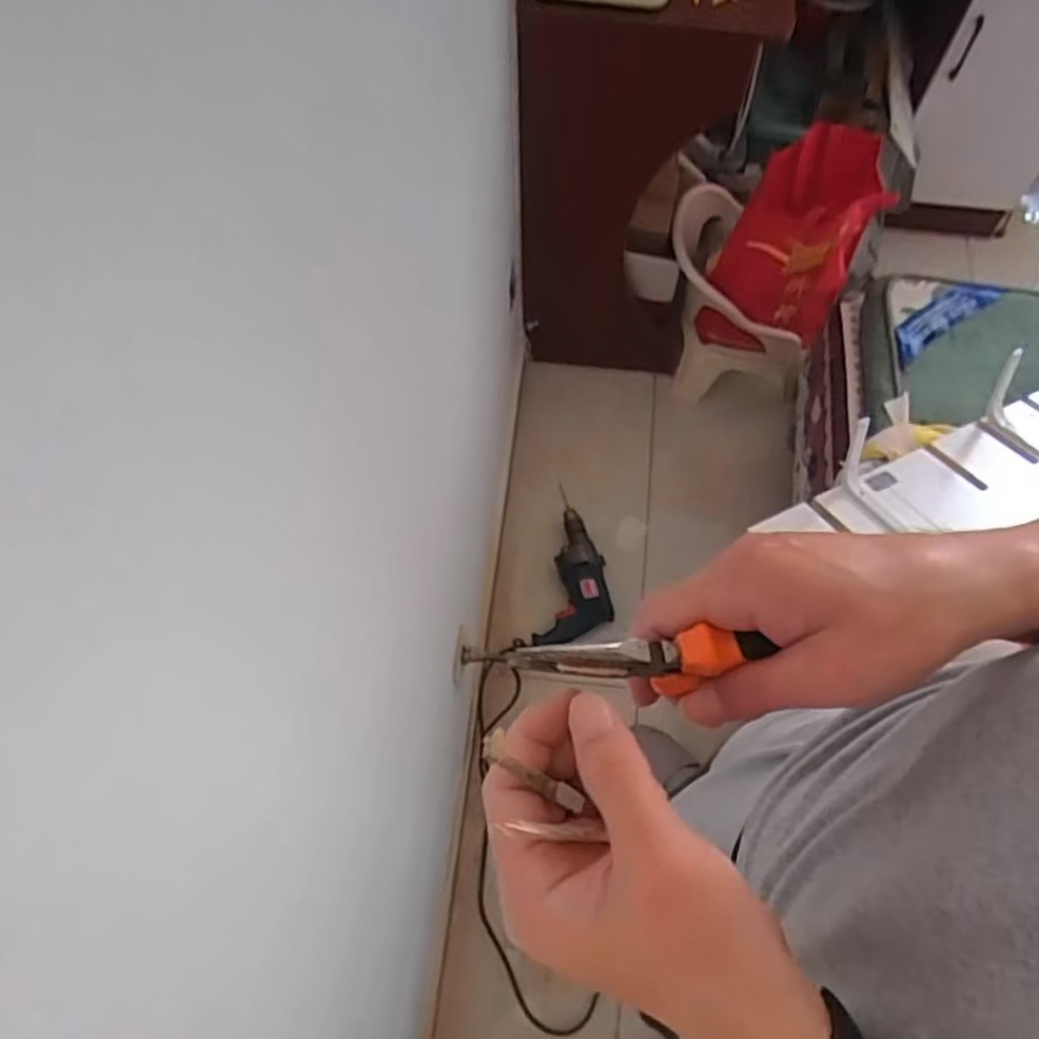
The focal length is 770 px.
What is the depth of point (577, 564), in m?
1.54
